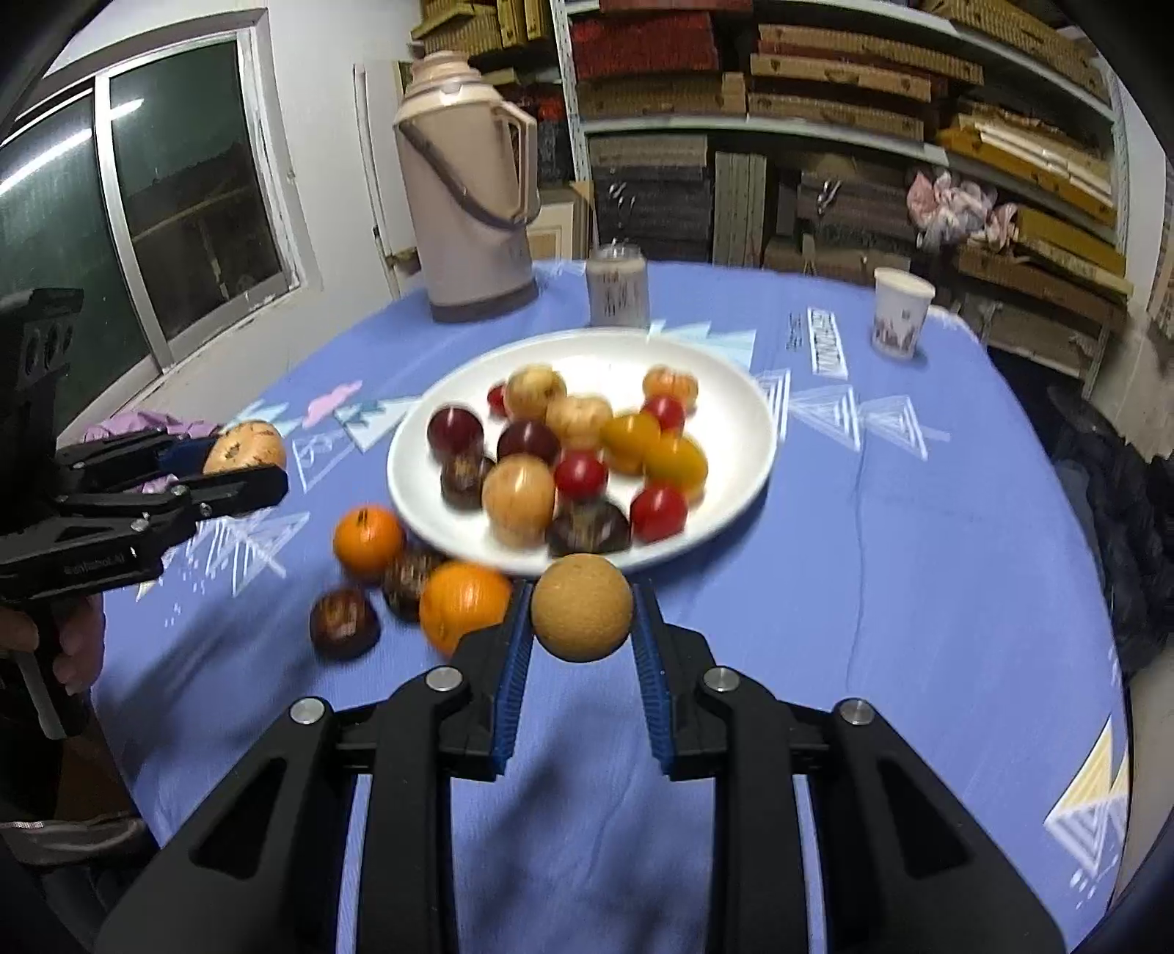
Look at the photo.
Query: Which direction must the paper cup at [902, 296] be moved, horizontally, to be centred in the photograph?
1. right
2. left
Result: 2. left
Query: quick depth q: does the paper cup need to go farther from the cam or closer to the cam to get to the small yellow fruit at [580, 604]?
1. farther
2. closer
Result: 2. closer
Query: In the camera view, which way is the small yellow fruit at [580, 604] from the paper cup: left or right?
1. left
2. right
Result: 1. left
Query: Tell me: is the orange at [462, 597] closer to or farther from the camera than the small yellow fruit at [580, 604]?
1. farther
2. closer
Result: 1. farther
Query: The orange at [462, 597] doesn't move. Which way, right or left, does the paper cup need to travel in the image to reach it?
1. left
2. right
Result: 1. left
Query: Someone wants to drag the white plate at [731, 422] to the orange at [462, 597]. Do they drag it right or left in the picture?
1. right
2. left
Result: 2. left
